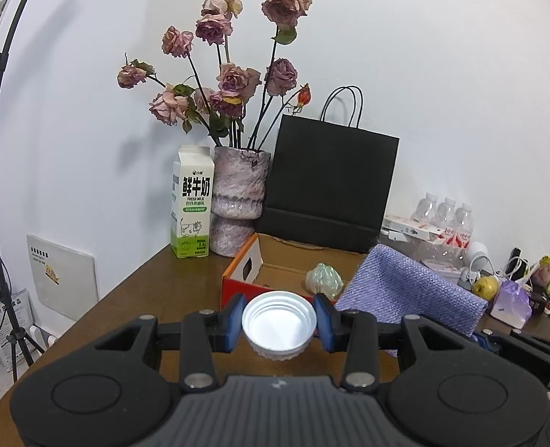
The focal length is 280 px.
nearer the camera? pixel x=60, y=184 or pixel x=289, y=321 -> Pixel x=289, y=321.
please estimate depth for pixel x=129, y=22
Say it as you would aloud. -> Fifty-nine centimetres.
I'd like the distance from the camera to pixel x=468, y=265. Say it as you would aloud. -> Sixty-two centimetres.
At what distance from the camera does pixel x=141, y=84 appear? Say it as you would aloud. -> Sixty-four centimetres.
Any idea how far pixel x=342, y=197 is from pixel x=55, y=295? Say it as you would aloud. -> One hundred fourteen centimetres.
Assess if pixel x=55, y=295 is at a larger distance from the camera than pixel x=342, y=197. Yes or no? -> Yes.
